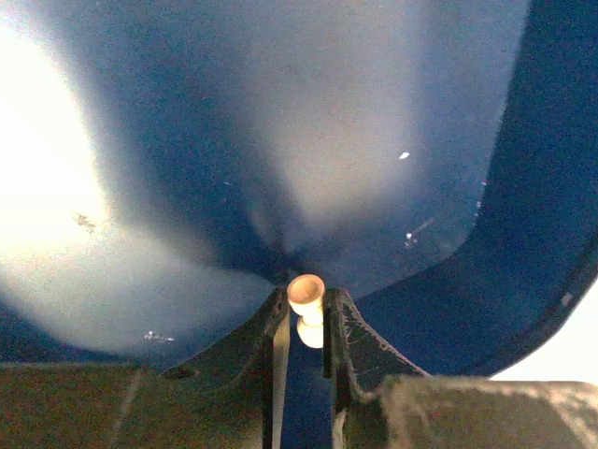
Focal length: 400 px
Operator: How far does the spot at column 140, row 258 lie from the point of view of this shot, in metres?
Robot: 0.123 m
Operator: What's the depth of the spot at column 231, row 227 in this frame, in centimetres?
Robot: 12.8 cm
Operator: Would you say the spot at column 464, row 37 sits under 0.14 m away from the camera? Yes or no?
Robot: yes
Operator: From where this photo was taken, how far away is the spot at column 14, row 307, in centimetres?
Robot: 11.9 cm
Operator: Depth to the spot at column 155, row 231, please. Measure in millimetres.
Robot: 119 mm
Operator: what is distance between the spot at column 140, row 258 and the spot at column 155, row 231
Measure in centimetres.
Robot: 1.1 cm
